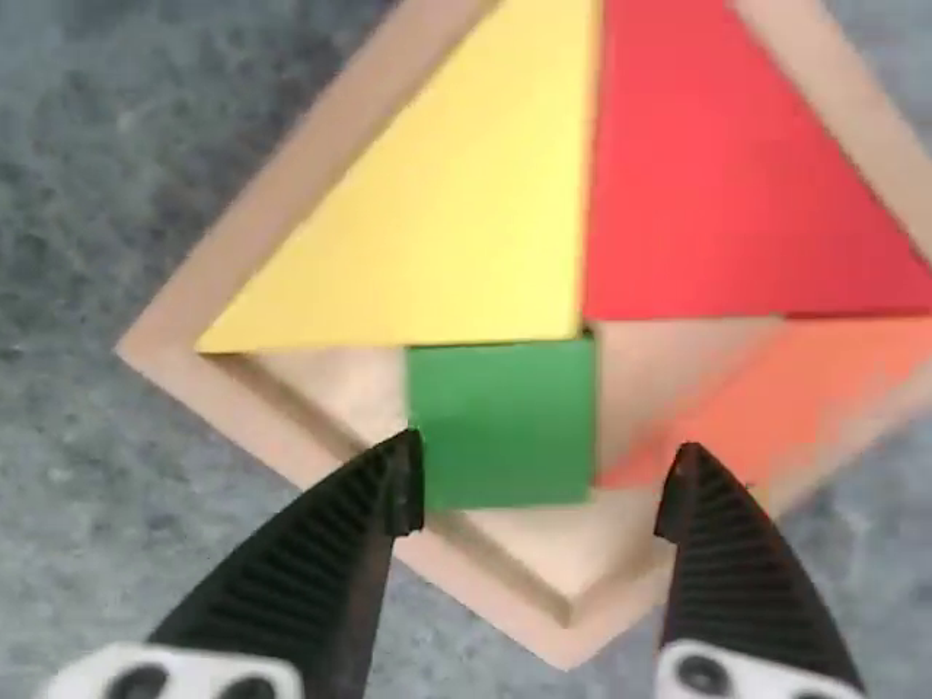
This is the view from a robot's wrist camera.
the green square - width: 0.035m
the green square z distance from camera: 0.132m
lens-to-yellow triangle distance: 0.117m
